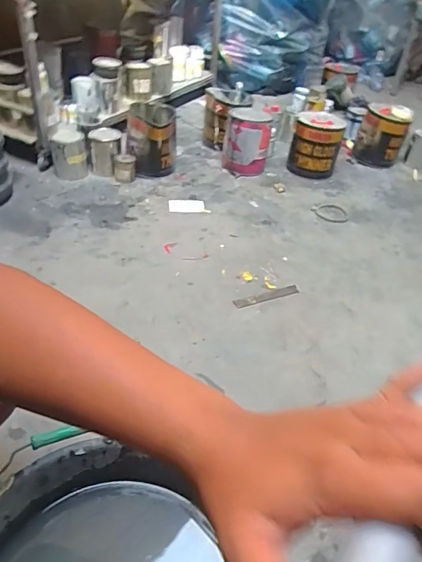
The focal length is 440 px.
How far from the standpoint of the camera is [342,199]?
1532 mm

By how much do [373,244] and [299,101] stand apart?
2.728 feet

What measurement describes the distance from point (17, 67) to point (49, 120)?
184 millimetres

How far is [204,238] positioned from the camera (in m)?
1.274

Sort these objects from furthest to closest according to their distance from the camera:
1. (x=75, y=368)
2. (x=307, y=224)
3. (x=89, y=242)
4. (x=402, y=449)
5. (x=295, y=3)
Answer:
1. (x=295, y=3)
2. (x=307, y=224)
3. (x=89, y=242)
4. (x=75, y=368)
5. (x=402, y=449)

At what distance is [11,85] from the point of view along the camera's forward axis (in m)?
1.497

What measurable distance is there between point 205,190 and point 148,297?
0.621 m

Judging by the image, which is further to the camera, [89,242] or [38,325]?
[89,242]

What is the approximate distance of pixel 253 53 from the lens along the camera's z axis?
225.7cm

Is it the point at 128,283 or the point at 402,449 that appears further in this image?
the point at 128,283

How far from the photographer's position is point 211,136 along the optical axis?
1.761m

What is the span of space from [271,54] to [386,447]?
7.808 ft

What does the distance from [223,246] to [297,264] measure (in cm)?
21.0

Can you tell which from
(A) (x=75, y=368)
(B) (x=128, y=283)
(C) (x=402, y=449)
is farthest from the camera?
(B) (x=128, y=283)

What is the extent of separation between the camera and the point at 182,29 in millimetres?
2111

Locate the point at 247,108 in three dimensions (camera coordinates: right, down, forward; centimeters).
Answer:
(14.2, -66.6, 170.9)

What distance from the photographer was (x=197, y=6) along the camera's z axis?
2.083 m

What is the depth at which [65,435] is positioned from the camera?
0.515 m

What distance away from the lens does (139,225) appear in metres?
1.307

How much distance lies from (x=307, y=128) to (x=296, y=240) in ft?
1.685

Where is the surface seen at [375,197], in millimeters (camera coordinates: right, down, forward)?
(601, -303, 1617)

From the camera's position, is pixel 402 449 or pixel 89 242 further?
pixel 89 242

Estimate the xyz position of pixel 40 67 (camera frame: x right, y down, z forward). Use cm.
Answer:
(-55.5, -69.8, 144.6)
